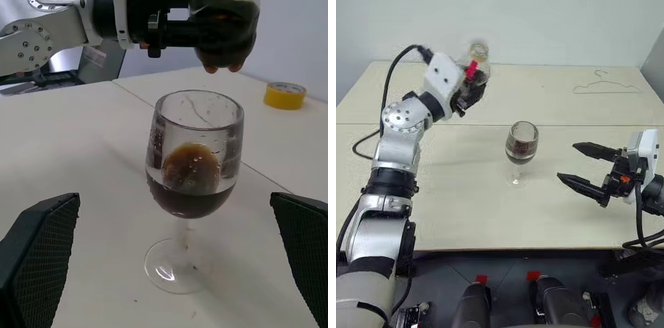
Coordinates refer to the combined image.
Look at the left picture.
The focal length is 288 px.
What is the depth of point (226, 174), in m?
0.188
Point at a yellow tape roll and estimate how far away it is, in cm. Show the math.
Location: (284, 95)
Endpoints: (265, 93), (303, 98)
Size in the image = sqrt((303 - 265)**2 + (98 - 93)**2) = 38 px
True size ~ 8.2 cm
Distance from the camera = focal length * true size / size in the image = 288 * 8.2 / 38 = 62.1 cm
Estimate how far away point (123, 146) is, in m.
0.486
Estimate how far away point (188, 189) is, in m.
0.186
